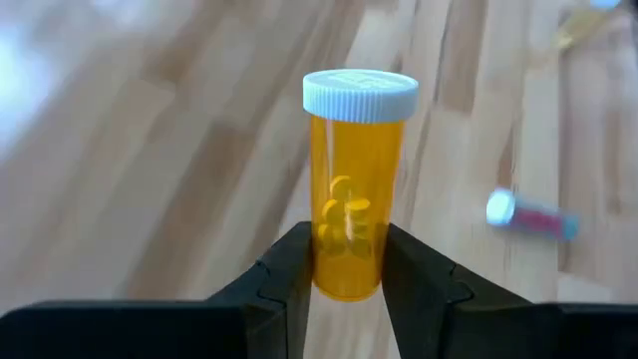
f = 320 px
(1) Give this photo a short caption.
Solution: Gripper holding an orange pill bottle
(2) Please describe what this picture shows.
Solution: A black gripper holds an orange see-through pill bottle with a white cap and yellow pills inside, above a blurry wooden surface where a small pink tube is lying.
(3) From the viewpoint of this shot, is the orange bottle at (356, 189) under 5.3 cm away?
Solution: no
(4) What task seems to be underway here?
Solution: Picking up a pill bottle
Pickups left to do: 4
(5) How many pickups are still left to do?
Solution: There are 4 pickups left.
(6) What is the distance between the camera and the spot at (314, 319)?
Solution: ~22.6 cm
